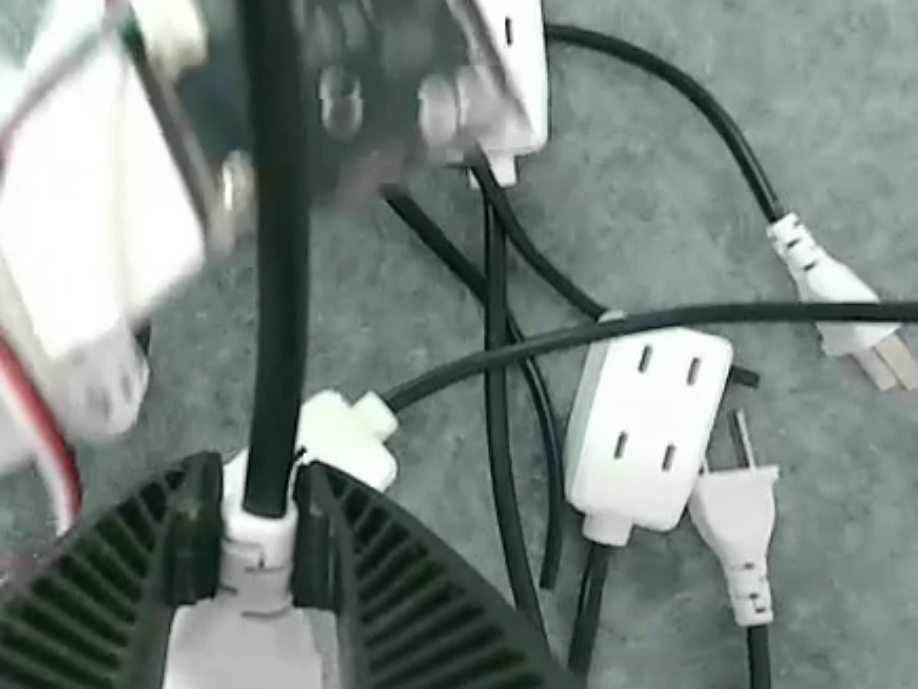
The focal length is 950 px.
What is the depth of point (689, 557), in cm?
25.1
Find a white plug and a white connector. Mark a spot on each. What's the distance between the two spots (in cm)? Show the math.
White plug: pixel (651, 388), depth ≈ 23.0 cm
White connector: pixel (731, 502), depth ≈ 24.0 cm
Difference in the image plane ≈ 3.7 cm
Depth difference = 24.0 - 23.0 = 1.0 cm
Total distance = √(difference in the image plane² + depth difference²) = √(3.7² + 1.0²) = 3.8 cm
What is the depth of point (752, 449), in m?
0.256
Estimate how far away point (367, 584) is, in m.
0.107
